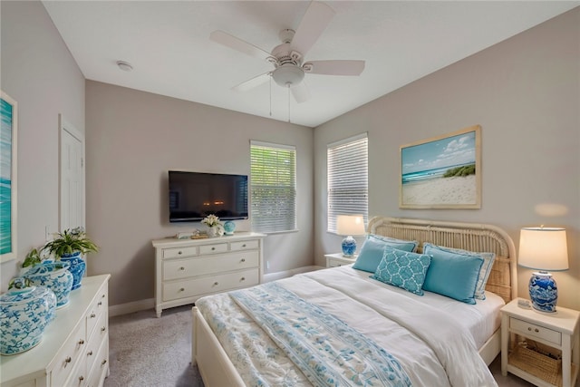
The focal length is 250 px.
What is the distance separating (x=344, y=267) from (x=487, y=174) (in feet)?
5.72

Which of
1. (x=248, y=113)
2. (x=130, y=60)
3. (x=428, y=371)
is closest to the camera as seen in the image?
(x=428, y=371)

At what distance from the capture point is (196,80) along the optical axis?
2.98 metres

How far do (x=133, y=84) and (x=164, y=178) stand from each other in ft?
4.06

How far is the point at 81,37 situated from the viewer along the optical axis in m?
2.21

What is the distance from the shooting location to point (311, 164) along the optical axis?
4.83 metres

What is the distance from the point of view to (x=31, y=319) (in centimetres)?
104

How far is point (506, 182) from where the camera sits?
7.55 feet

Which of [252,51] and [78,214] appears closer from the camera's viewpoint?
[252,51]

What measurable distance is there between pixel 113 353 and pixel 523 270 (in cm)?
385

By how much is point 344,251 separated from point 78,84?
377cm

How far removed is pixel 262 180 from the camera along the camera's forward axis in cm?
430

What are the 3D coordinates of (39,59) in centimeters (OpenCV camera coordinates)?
(-180, -96, 178)

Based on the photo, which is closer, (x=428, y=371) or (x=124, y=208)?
(x=428, y=371)

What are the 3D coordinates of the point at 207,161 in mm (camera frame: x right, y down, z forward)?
(-1257, -481, 3764)

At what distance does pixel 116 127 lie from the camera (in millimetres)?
3166

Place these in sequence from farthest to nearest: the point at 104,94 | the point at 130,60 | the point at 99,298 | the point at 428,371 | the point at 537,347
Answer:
the point at 104,94 → the point at 130,60 → the point at 537,347 → the point at 99,298 → the point at 428,371

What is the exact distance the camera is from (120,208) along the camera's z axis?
10.5ft

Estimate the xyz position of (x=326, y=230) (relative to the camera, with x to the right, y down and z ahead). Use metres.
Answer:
(0.67, 0.68, 4.55)

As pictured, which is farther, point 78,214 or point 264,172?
point 264,172

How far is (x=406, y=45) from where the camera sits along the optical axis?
7.63 feet

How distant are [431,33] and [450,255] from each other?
1.98m

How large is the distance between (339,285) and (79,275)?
2.01m
